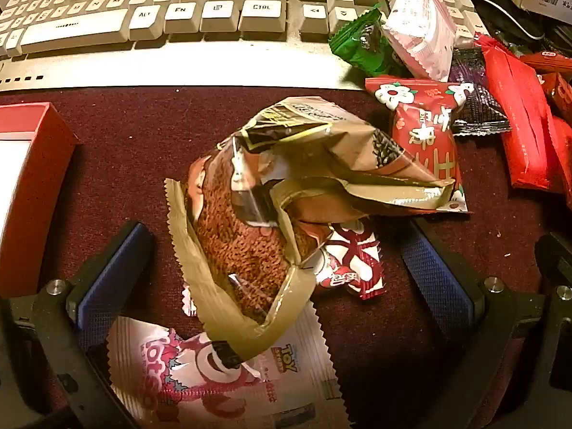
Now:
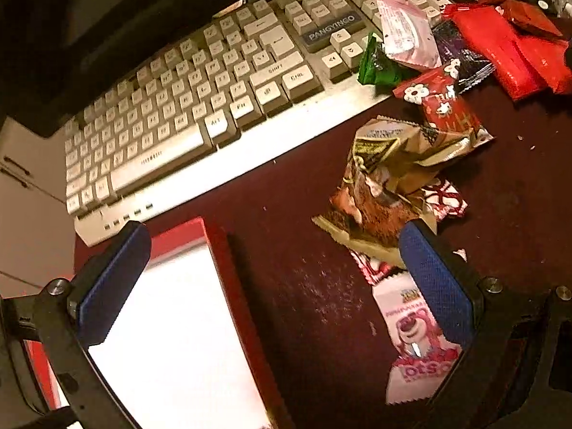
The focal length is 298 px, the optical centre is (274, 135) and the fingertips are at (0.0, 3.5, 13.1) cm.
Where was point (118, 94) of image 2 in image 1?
out of view
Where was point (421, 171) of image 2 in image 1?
[343, 199]
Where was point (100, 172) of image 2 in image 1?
[23, 22]
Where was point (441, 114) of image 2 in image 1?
[416, 139]
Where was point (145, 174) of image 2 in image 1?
[52, 39]
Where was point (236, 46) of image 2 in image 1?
out of view
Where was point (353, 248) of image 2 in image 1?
[179, 250]
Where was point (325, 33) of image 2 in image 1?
out of view
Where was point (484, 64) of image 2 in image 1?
[498, 118]
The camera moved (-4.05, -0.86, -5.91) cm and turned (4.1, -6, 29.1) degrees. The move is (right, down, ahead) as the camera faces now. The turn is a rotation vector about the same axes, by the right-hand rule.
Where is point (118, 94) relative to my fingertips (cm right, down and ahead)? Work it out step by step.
Same point in image 1: out of view, so can't triangulate
Depth ≈ 28.7 cm
Right of the camera ≈ -16.7 cm
Down from the camera ≈ -4.4 cm
Offset = (right, down, depth) − fingertips = (-16.7, -4.4, 28.7) − (0.0, 3.5, 13.1) = (-16.7, -7.9, 15.6) cm
Would closing now pinch that exact spot? no
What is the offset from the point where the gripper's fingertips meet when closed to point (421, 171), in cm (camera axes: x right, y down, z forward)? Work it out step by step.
Same point in image 1: (343, 199)
Lens distortion: too large to triangulate
Depth ≈ 14.6 cm
Right of the camera ≈ 8.0 cm
Down from the camera ≈ 1.9 cm
Offset = (right, down, depth) − fingertips = (8.0, 1.9, 14.6) − (0.0, 3.5, 13.1) = (8.0, -1.6, 1.5) cm
Would closing now pinch that exact spot? no
